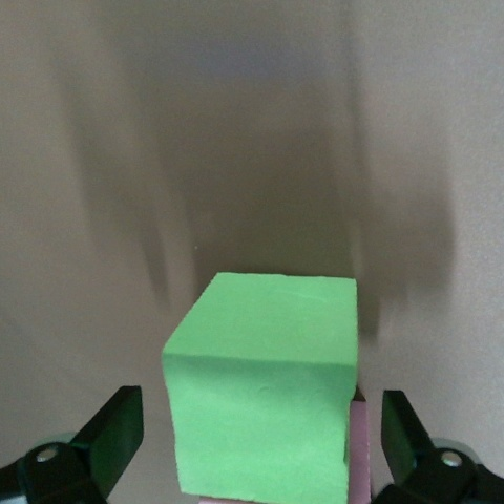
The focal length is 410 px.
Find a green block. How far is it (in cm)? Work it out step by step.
Position in the image: (260, 357)
Edges: (167, 385), (352, 392)
Span in the image = √((352 − 167)² + (392 − 385)²) = 185 px
True span ≈ 5.8 cm
Distance from the camera = focal length × true span / span in the image = 410 × 5.8 / 185 = 12.9 cm
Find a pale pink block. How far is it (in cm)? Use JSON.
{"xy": [359, 443], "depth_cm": 19.2}
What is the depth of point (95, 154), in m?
0.182
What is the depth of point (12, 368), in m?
0.257
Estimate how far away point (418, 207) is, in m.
0.150
